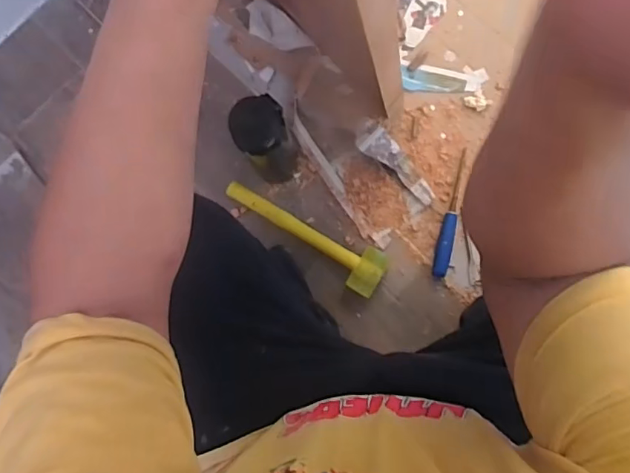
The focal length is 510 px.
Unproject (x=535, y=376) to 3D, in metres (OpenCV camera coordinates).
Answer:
(0.125, 0.079, 0.290)

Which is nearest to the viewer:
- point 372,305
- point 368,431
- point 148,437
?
point 148,437

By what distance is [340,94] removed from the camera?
94.6cm

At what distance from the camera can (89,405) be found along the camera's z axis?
268mm

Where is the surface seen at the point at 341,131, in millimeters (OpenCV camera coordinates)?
(49, -194, 947)

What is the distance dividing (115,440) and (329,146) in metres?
0.75

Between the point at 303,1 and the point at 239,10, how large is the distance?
0.14 metres

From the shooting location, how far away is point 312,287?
94.1cm

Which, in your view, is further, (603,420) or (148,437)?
(148,437)

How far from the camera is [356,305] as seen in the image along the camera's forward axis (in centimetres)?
91.3

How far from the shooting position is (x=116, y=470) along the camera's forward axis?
0.837 feet

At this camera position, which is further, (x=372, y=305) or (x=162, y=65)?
(x=372, y=305)

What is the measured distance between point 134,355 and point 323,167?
0.68 meters

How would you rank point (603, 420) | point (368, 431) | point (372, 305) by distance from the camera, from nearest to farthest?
point (603, 420), point (368, 431), point (372, 305)

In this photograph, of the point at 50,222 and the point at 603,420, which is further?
the point at 50,222

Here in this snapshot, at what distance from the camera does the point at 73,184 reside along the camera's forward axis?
0.28 metres

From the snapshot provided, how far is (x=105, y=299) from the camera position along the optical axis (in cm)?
29.7

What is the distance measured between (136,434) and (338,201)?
691mm

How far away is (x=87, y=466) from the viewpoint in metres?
0.25

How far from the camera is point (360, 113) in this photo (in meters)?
0.94

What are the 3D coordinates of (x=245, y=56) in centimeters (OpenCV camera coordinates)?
(-12.9, -33.6, 96.0)

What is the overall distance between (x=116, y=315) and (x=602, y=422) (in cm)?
26.7

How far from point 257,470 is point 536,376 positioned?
0.20 m
